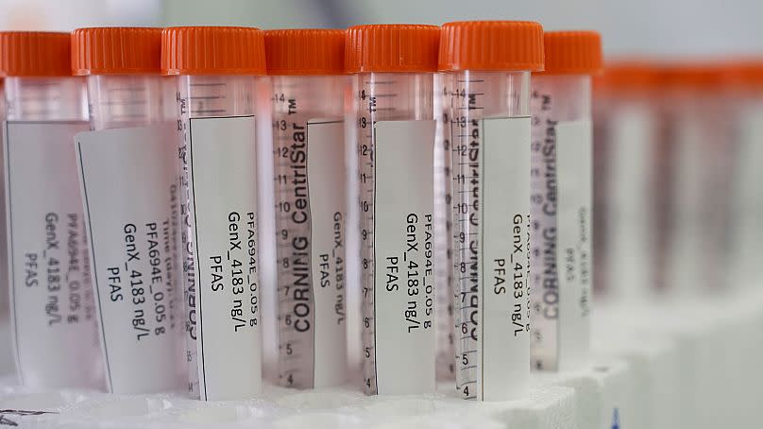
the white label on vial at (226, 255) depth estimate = 10.9 inches.
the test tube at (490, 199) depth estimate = 10.8 inches.
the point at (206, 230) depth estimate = 10.8 inches.
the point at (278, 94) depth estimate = 11.5 inches.
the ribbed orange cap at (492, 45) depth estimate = 10.6 inches.
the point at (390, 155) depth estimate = 10.9 inches.
